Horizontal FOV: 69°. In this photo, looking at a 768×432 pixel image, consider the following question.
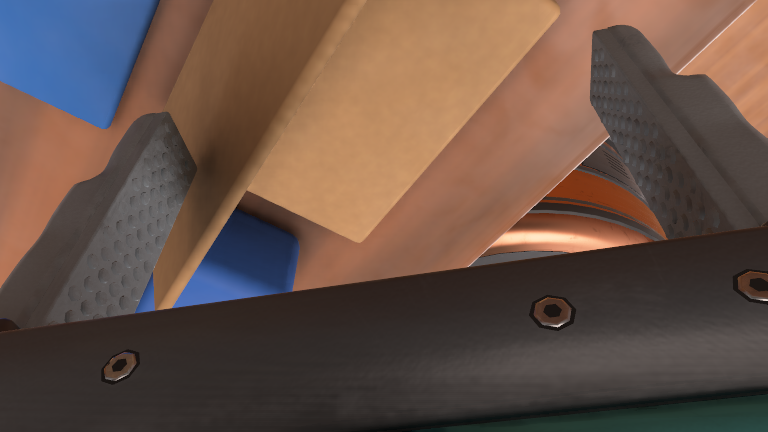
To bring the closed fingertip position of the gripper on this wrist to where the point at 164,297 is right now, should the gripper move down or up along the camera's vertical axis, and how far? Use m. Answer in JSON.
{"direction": "down", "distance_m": 0.054}

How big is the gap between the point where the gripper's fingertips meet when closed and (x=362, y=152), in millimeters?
73

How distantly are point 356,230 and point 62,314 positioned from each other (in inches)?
6.16

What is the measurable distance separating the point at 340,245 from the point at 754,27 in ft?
3.35

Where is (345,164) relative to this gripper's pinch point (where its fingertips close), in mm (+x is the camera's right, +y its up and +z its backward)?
(-14, -9, -77)

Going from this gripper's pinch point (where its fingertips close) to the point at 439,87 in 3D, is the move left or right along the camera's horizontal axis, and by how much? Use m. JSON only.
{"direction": "right", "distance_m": 0.022}

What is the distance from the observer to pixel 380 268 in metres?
0.30

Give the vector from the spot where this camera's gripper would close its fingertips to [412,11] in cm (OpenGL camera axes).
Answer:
(1.1, 3.9, -3.6)

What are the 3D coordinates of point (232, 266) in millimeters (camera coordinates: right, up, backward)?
(-67, -22, -246)

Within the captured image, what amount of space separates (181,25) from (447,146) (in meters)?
0.12

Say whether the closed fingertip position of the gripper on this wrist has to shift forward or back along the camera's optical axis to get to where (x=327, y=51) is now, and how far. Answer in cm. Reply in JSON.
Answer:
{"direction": "back", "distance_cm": 3.3}

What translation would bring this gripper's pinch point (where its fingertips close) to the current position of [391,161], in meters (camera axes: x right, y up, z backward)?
(0.005, -0.008, -0.076)

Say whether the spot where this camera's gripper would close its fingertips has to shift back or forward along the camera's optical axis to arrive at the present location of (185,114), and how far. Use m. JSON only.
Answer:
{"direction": "forward", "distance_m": 0.036}

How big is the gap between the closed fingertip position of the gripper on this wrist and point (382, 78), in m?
0.06

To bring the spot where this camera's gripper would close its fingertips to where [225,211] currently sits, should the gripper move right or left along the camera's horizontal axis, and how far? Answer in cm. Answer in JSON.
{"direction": "left", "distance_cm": 4.0}

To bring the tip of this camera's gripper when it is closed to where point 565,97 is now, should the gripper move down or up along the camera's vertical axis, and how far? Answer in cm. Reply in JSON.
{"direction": "up", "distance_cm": 2.1}

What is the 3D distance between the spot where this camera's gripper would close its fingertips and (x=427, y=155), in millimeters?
76

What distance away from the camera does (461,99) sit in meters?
0.21

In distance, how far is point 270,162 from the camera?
8.89 inches

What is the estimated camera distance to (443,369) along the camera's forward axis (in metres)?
0.06
